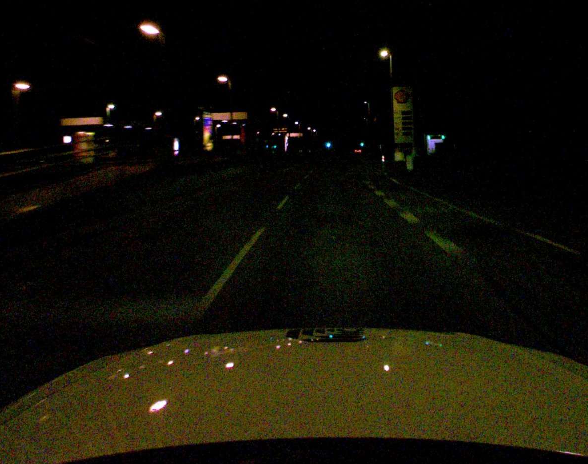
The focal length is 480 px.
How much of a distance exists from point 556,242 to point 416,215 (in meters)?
3.90

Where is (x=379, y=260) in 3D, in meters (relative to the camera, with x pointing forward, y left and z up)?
(6.43, -1.14, -0.37)

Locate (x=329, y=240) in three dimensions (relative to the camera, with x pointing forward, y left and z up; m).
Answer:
(7.82, -0.60, -0.13)

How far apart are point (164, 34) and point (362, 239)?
32.8ft

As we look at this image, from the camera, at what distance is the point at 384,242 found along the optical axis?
7.51 m

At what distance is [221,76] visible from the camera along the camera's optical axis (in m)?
23.9

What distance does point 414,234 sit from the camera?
8028 mm

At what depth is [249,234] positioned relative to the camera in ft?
28.4

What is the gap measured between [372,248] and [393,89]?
32548 mm

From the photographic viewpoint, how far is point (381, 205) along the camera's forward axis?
41.1ft

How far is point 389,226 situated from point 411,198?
5.20 m

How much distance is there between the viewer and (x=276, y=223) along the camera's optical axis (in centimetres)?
979

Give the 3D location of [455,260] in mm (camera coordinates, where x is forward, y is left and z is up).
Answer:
(6195, -2085, -361)

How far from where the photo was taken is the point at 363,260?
644 centimetres

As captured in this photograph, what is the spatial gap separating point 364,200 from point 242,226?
5344 mm

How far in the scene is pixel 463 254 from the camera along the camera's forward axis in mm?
6529

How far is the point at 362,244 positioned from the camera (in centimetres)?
737
